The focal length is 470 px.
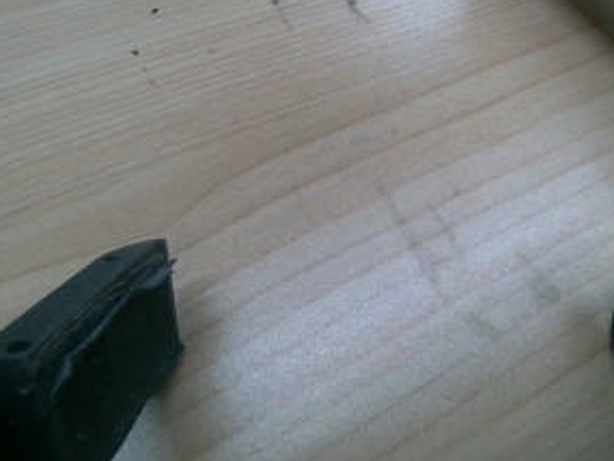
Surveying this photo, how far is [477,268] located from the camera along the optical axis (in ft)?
0.341

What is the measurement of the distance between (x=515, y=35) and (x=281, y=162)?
8.1cm

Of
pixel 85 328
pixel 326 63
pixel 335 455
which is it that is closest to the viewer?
pixel 85 328

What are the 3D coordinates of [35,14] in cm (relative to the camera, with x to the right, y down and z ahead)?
(-8.2, -6.6, 14.8)

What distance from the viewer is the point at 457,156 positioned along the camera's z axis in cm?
11.7

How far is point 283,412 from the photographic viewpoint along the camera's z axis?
9.4 centimetres

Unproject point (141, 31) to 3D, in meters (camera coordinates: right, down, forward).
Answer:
(-0.049, -0.059, 0.143)

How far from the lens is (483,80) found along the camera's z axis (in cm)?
12.7

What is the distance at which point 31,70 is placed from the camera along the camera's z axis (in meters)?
0.138

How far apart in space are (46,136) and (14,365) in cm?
8.8

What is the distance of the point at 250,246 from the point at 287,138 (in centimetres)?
3.1

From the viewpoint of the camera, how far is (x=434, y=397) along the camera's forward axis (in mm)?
93

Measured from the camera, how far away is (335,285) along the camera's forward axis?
105mm

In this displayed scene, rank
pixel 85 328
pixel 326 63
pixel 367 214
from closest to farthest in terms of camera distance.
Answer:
pixel 85 328
pixel 367 214
pixel 326 63

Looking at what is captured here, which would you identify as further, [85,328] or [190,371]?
[190,371]

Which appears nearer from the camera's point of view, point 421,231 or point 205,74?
point 421,231

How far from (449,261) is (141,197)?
2.98 inches

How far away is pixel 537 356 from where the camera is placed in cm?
9.5

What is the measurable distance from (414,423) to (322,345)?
24 millimetres

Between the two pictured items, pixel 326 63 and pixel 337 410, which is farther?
pixel 326 63

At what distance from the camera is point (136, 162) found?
12.2 cm

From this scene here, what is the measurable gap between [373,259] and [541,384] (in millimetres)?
44

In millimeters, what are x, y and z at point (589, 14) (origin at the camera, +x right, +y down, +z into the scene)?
(86, -66, 135)
